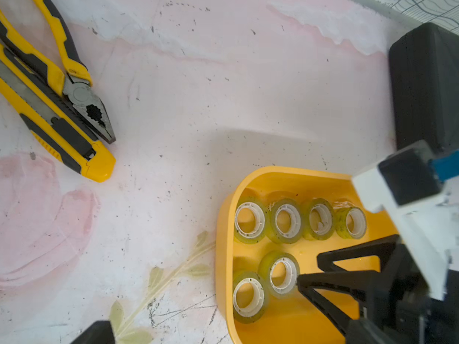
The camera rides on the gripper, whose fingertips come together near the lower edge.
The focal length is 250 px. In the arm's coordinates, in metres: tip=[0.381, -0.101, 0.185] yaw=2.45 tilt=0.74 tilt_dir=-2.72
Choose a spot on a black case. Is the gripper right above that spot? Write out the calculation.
Black case: at (453, 108)
Where the gripper would land: (168, 277)
Gap right in the picture ≈ 0.387 m
Gap up in the picture ≈ 0.207 m
Picture right, in the arm's axes = (cos(yaw), sin(yaw)) = (cos(2.45), sin(2.45)) = (-0.770, 0.638)
Picture up, in the arm's axes = (-sin(yaw), cos(yaw)) = (-0.638, -0.770)
Move = gap right × picture right + gap up × picture up = 0.387 × (-0.770, 0.638) + 0.207 × (-0.638, -0.770) = (-0.430, 0.088) m
Goal = tip + move = (0.381, -0.101) + (-0.430, 0.088) = (-0.049, -0.013) m
Distance to move = √((-0.430)² + 0.088²) = 0.439 m
Lined up (within 0.02 m)? 0.439 ≥ 0.02, so no
